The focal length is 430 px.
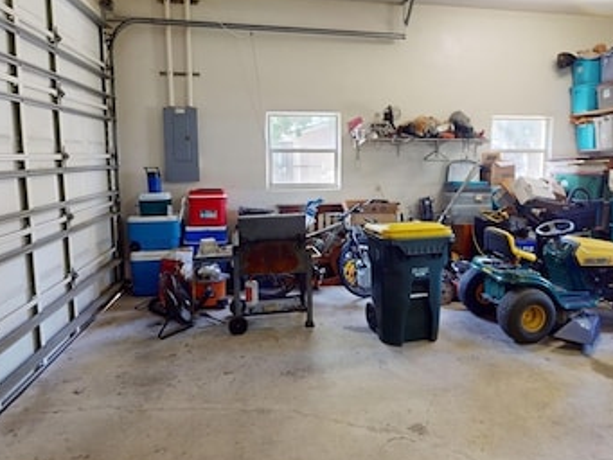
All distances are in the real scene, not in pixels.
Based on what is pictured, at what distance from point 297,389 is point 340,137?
3.41m

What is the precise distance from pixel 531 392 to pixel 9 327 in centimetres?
336

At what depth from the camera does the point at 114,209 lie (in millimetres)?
4962

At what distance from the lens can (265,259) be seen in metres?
3.75

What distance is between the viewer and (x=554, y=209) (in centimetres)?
499

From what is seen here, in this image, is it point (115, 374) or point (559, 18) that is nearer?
point (115, 374)

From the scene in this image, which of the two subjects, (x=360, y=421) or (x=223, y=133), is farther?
(x=223, y=133)

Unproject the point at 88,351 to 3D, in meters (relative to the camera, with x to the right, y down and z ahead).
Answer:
(-1.67, 0.93, 3.53)

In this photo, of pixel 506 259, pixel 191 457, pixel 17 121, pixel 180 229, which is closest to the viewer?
pixel 191 457

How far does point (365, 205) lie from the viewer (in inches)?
204

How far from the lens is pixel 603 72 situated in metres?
5.15

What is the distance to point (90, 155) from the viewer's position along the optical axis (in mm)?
4282

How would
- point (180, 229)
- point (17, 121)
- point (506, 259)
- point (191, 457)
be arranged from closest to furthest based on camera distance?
1. point (191, 457)
2. point (17, 121)
3. point (506, 259)
4. point (180, 229)

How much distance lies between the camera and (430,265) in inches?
131

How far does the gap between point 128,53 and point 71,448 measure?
414cm

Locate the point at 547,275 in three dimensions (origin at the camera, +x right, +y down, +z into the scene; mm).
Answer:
(2278, 420, 3890)

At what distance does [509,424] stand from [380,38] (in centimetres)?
453

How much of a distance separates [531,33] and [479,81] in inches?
39.2

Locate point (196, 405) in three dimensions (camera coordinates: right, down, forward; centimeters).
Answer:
(-65, 105, 272)

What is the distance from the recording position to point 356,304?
4490 millimetres

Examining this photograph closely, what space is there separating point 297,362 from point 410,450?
1180 mm

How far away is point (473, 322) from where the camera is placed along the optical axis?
12.8 feet

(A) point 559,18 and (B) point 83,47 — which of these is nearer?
(B) point 83,47
